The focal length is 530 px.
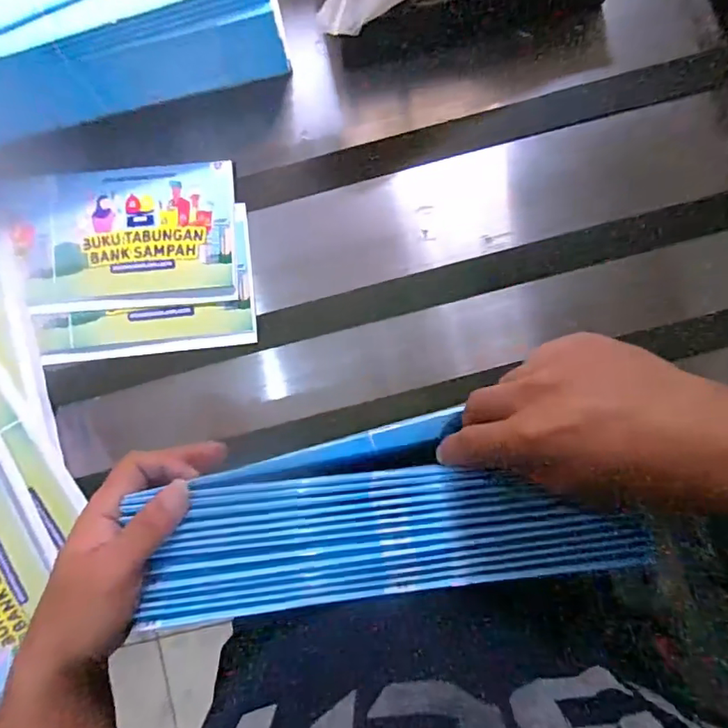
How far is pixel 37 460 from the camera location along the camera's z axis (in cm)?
41.2

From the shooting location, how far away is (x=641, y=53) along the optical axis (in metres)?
0.438

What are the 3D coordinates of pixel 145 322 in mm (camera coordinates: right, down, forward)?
(-179, -34, 437)

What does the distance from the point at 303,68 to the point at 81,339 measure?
11.65 inches

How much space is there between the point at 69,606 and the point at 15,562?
13.4cm

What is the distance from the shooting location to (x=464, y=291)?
440mm

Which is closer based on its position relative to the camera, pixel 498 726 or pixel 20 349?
pixel 498 726

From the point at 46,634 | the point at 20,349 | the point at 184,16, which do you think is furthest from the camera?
the point at 20,349

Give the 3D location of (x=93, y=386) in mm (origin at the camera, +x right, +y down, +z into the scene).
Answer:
(-241, 20, 477)

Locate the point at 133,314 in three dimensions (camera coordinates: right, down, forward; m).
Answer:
(-0.189, -0.040, 0.440)

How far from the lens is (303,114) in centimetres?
48.1

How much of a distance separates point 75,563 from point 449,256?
0.344 m

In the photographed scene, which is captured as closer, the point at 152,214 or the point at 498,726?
the point at 498,726

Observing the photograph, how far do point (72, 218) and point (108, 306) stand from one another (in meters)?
0.080

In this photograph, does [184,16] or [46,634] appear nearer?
[46,634]

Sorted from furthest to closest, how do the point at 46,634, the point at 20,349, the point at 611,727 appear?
1. the point at 20,349
2. the point at 46,634
3. the point at 611,727

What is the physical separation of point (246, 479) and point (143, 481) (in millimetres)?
69

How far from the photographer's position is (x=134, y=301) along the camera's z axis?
44.0cm

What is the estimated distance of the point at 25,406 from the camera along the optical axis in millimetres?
412

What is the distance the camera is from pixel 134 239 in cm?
43.9

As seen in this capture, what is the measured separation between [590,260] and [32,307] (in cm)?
45.3

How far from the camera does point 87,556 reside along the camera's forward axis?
30.9 cm

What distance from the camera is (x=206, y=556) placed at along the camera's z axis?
12.65 inches
